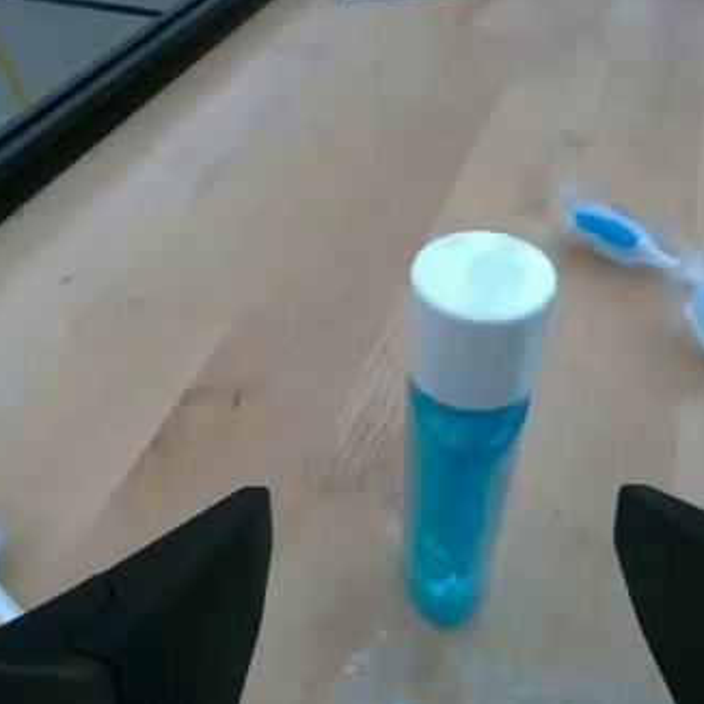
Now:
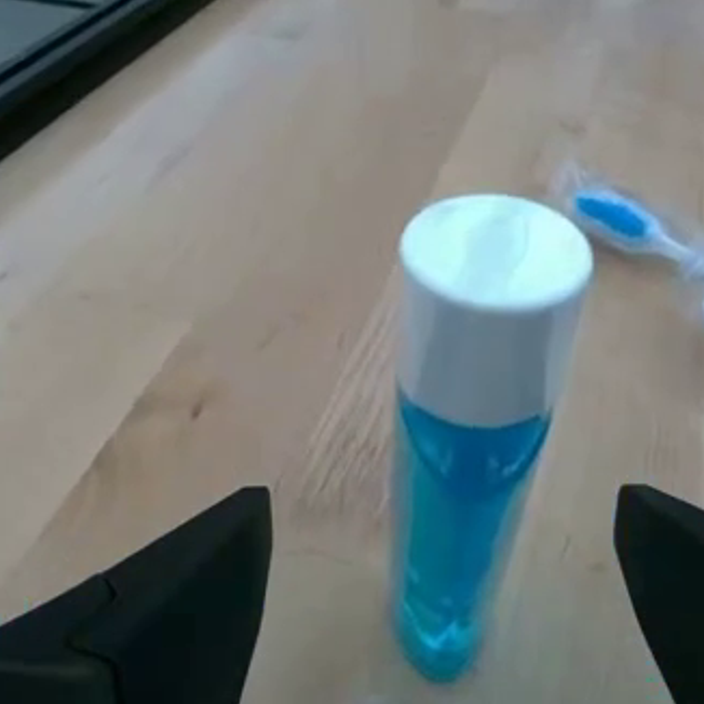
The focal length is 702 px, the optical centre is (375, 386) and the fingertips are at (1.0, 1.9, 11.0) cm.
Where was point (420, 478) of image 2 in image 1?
[428, 458]
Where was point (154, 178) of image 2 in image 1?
[195, 193]
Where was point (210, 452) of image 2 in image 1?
[249, 436]
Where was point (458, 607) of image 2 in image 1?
[456, 560]
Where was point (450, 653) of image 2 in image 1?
[452, 600]
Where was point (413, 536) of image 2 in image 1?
[423, 507]
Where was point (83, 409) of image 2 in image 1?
[139, 398]
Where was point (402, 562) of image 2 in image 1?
[413, 528]
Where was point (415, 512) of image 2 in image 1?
[424, 487]
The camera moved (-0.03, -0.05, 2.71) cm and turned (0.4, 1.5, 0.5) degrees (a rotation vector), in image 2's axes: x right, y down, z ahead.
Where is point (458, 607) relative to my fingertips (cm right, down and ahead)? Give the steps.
Match in image 1: (456, 560)
Lens distortion: small
Corrected for the turn = (456, 560) rotated by (-0.4, -1.5, -0.5) degrees = (439, 564)
Shift in y = 564 − 607 = -43 px
Pixels from centre = 564 − 386 = 178 px
Depth = (focal length × move down − pixels from centre × move ahead) ÷ shift = (702 × (-0.05) − 178 × 2.71) ÷ (-43) = (-35.1 − 482.38) ÷ (-43) = -517.48 ÷ (-43) = 12.0 cm
Right of the camera = (x − centre x) × depth ÷ focal length = (458 − 375) × 12.0 ÷ 702 = 1.4 cm
Down from the camera = (y − centre y) × depth ÷ focal length = (607 − 386) × 12.0 ÷ 702 = 3.8 cm
From the fingertips = (right, down, depth) − fingertips = (1.4, 3.8, 12.0) − (1.0, 1.9, 11.0) = (0.4, 1.9, 1.0) cm
Would the fingertips close on that exact spot? no
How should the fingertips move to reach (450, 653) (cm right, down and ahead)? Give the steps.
Match in image 1: (452, 600)
Lens distortion: small
Corrected for the turn = (452, 600) rotated by (-0.4, -1.5, -0.5) degrees = (435, 604)
Shift in y = 604 − 653 = -49 px
Pixels from centre = 604 − 386 = 218 px
Depth = (focal length × move down − pixels from centre × move ahead) ÷ shift = (702 × (-0.05) − 218 × 2.71) ÷ (-49) = (-35.1 − 590.78) ÷ (-49) = -625.88 ÷ (-49) = 12.8 cm
Right of the camera = (x − centre x) × depth ÷ focal length = (450 − 375) × 12.8 ÷ 702 = 1.4 cm
Down from the camera = (y − centre y) × depth ÷ focal length = (653 − 386) × 12.8 ÷ 702 = 4.9 cm
From the fingertips = (right, down, depth) − fingertips = (1.4, 4.9, 12.8) − (1.0, 1.9, 11.0) = (0.4, 3.0, 1.8) cm
Would the fingertips close on that exact spot? no
